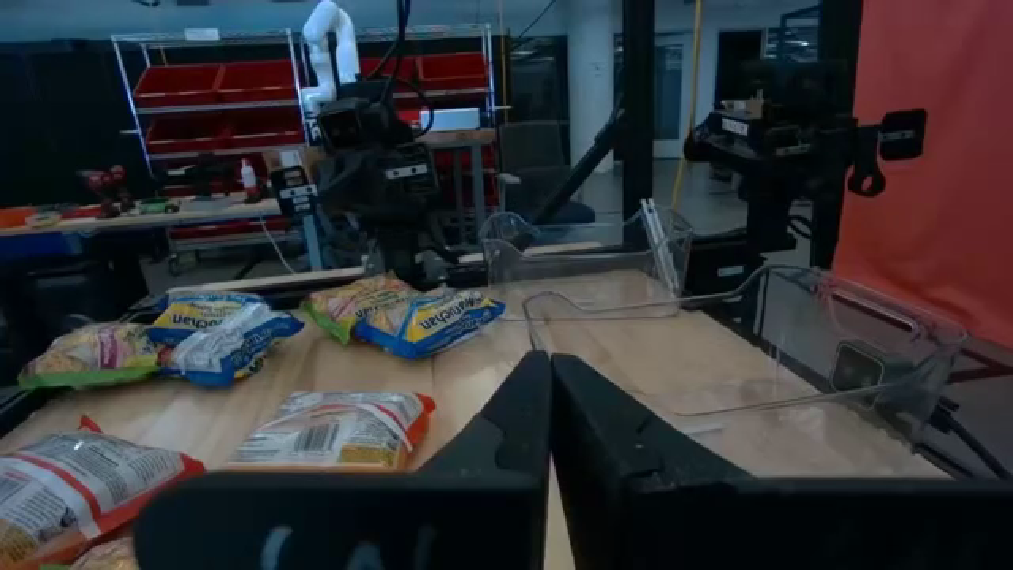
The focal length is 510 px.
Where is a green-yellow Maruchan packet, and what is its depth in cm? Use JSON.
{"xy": [339, 306], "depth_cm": 62.7}
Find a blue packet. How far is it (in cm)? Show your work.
Position in the image: (417, 326)
Opposite edges: (371, 341), (502, 303)
Span in the image = sqrt((502 - 371)**2 + (341 - 303)**2) = 136 px
Physical span ~ 15.6 cm
Distance = focal length * physical span / span in the image = 510 * 15.6 / 136 = 58.5 cm
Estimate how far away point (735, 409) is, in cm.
42.5
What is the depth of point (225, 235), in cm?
371.8
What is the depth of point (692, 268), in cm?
83.1
